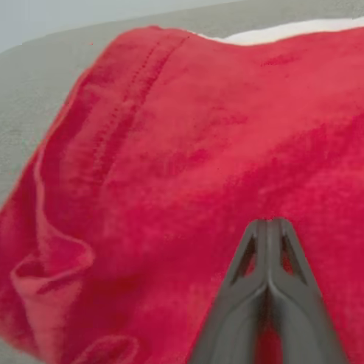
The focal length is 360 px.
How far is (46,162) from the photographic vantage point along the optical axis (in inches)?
5.18

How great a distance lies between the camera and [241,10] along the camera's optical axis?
34.1 cm

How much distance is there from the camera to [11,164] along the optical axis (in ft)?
0.868

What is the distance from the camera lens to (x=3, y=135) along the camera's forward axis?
30.3 centimetres

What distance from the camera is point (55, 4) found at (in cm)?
76.7

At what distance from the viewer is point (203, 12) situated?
14.79 inches

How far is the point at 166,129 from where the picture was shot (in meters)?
0.131

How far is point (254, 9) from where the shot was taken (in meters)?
0.333

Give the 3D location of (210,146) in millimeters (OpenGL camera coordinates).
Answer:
(10, 12, -124)

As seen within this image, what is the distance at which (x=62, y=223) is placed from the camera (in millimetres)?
125
